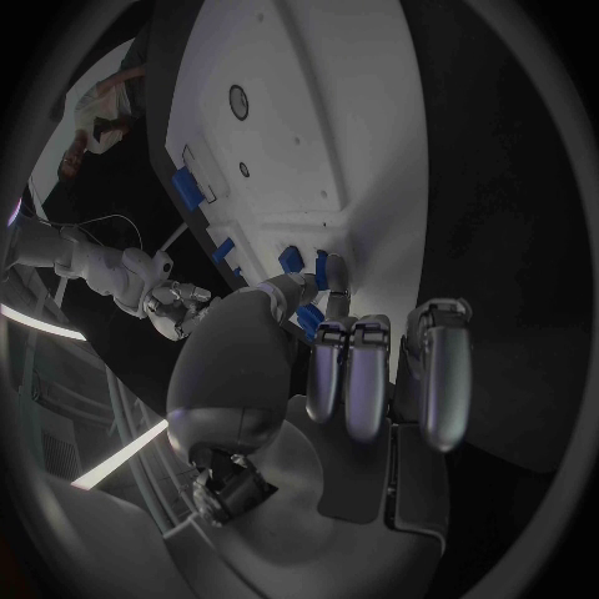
the surface at (x=155, y=368) minus the surface at (x=352, y=187) depth: 959 millimeters
the surface at (x=162, y=241) depth beyond the surface at (x=196, y=154): 884 millimeters
the surface at (x=352, y=187) distance from the surface at (x=196, y=154): 172 millimeters
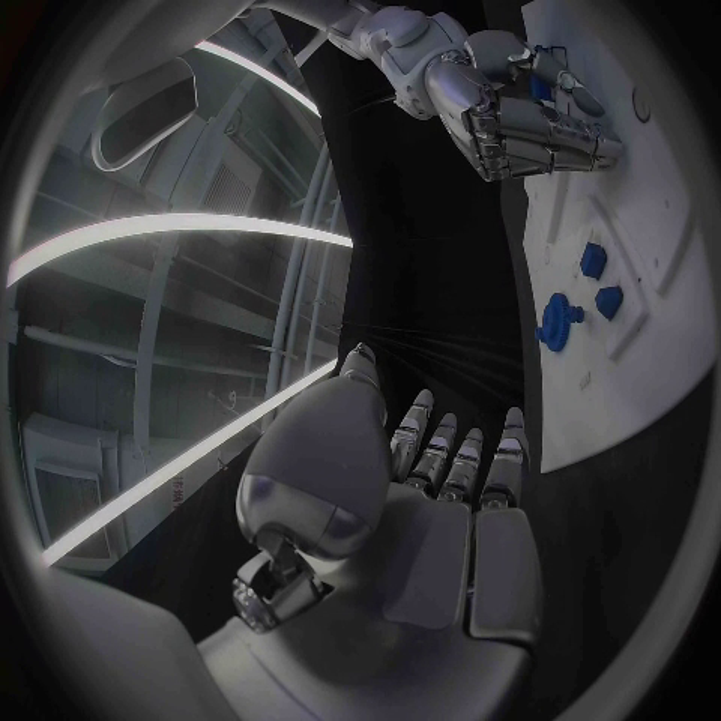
the surface at (x=269, y=214) minus the surface at (x=364, y=140) depth: 1105 millimeters
the surface at (x=349, y=158) distance from the surface at (x=266, y=184): 1562 millimeters
